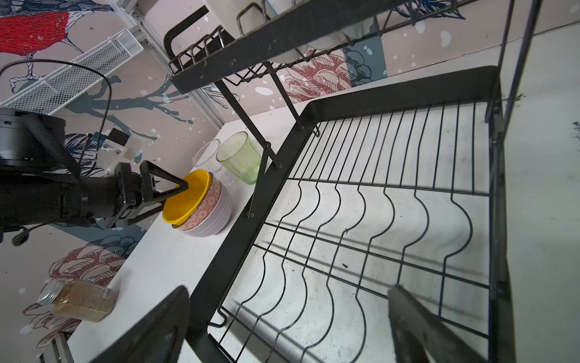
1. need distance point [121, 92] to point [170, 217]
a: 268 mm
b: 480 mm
b: 480 mm
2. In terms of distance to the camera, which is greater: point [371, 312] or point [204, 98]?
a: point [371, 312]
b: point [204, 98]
b: point [204, 98]
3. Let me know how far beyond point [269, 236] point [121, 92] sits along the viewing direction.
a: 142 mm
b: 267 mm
b: 267 mm
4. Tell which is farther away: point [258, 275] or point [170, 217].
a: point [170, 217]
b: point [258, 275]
a: point [170, 217]
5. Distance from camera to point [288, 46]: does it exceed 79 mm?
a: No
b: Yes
b: Yes
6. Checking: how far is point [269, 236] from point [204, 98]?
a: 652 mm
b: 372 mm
a: 652 mm
